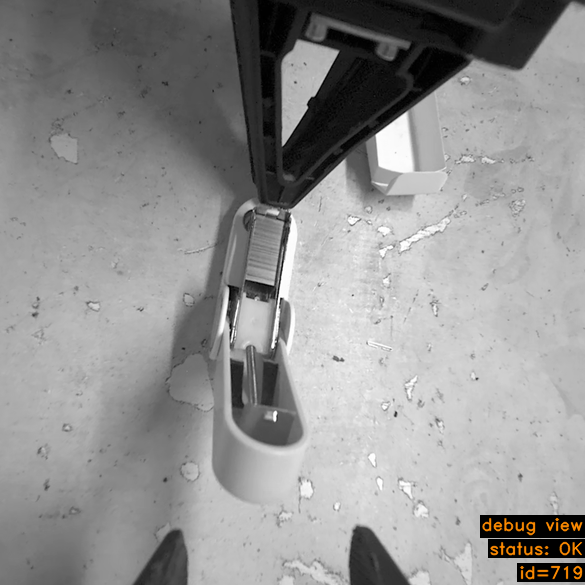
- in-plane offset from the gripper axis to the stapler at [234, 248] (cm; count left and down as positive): [1, -4]
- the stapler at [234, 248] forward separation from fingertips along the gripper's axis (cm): 9
